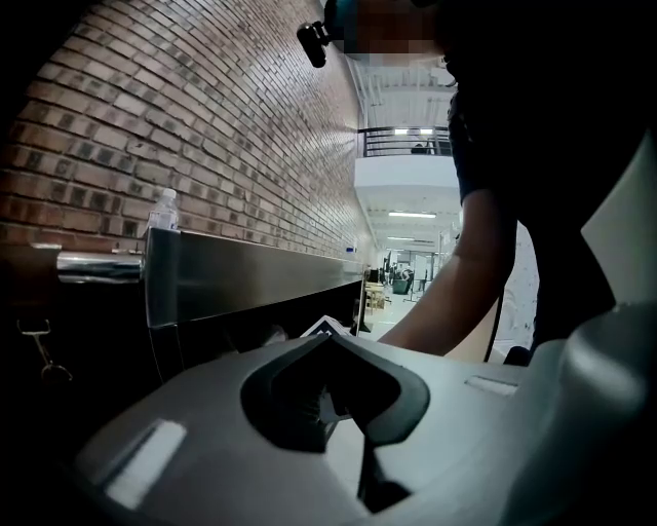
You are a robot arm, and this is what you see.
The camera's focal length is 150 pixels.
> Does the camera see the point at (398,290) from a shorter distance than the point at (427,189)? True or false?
false
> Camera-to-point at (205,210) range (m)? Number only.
0.48
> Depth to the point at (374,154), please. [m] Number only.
2.60
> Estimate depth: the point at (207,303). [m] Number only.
0.12
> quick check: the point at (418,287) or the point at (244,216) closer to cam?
point at (244,216)
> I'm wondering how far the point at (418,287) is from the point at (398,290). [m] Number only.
0.69
